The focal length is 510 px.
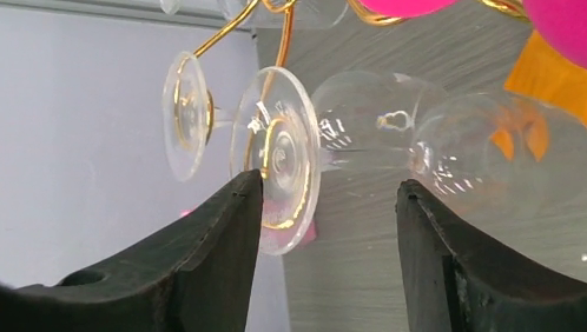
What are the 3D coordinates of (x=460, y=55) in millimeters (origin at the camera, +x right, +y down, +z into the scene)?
(185, -122, 544)

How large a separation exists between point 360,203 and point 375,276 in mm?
101

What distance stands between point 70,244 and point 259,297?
344mm

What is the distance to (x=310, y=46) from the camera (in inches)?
32.33

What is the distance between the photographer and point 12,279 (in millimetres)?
815

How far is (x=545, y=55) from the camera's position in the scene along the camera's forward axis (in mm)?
431

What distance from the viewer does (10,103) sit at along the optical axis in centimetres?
85.5

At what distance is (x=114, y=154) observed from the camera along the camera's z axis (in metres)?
0.920

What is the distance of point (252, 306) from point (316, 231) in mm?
243

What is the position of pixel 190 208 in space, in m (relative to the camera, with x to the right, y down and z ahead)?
(-0.187, 0.077, 0.967)

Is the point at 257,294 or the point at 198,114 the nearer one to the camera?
the point at 198,114

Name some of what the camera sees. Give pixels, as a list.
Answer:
- clear wine glass [276,154]

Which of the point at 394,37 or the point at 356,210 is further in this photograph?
the point at 356,210

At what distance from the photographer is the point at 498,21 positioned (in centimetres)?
49.6

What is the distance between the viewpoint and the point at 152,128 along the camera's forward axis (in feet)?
3.148

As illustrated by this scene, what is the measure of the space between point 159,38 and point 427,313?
0.985 metres

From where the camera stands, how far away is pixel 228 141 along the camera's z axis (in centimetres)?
102.6

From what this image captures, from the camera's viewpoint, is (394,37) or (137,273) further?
(394,37)
